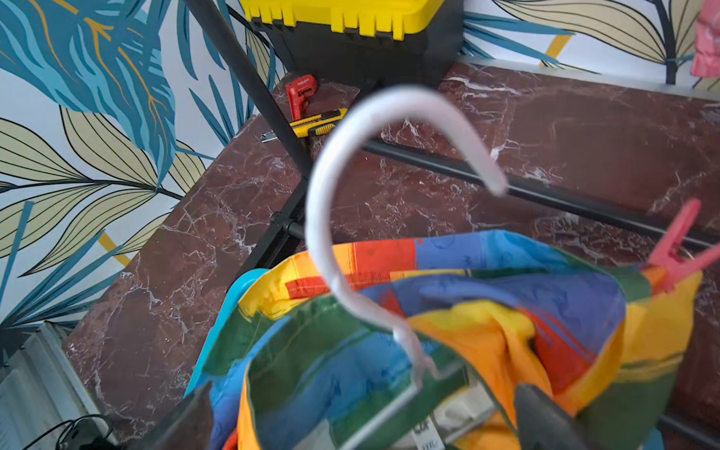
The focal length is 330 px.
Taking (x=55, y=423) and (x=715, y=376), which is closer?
(x=715, y=376)

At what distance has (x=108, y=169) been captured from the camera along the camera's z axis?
0.545 m

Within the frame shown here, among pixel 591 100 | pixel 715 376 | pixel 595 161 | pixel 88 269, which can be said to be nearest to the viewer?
pixel 715 376

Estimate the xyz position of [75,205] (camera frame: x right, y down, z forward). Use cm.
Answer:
(-45.9, -3.0, 52.7)

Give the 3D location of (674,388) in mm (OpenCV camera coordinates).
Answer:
(278, 134, 289)

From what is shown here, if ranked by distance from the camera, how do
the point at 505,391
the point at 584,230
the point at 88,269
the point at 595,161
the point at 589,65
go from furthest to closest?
the point at 88,269
the point at 589,65
the point at 595,161
the point at 584,230
the point at 505,391

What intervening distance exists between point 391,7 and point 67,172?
0.533 metres

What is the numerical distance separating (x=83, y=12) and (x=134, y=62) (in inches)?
3.14

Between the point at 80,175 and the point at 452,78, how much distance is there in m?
0.618

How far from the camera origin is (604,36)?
44.4 cm

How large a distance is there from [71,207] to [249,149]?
0.289 metres

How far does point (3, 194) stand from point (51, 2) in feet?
0.827

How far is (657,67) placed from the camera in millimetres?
436

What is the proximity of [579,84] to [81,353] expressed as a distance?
0.827 m

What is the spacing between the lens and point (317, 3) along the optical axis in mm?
464

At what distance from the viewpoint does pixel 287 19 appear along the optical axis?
511 mm

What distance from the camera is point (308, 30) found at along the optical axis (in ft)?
1.685

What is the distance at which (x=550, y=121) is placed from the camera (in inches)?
17.59

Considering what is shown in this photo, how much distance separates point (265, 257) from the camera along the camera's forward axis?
44.1 cm

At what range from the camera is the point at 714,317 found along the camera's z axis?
0.993 feet

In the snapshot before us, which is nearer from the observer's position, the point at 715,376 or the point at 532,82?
the point at 715,376

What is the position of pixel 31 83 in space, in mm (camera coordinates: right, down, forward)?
(-443, -178, 436)
